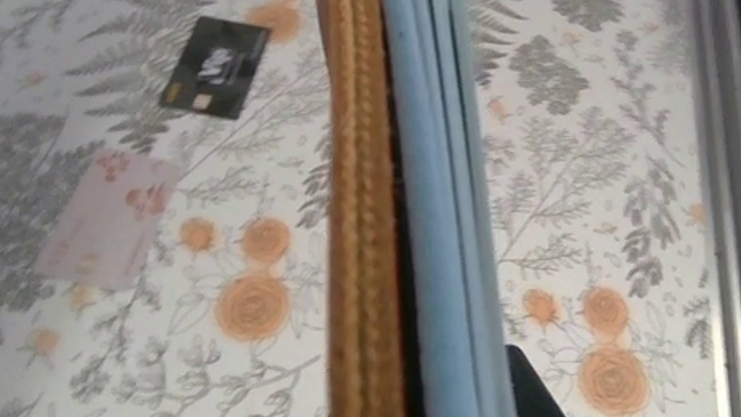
> If a scanner read this picture from top to bottom, which of the pale pink card located at column 109, row 219 or the black card located at column 216, row 69 would get scanned first?
The black card.
> If the image were rotated 180 degrees, which side would the black card located at column 216, row 69 be on, left or right?
Right.
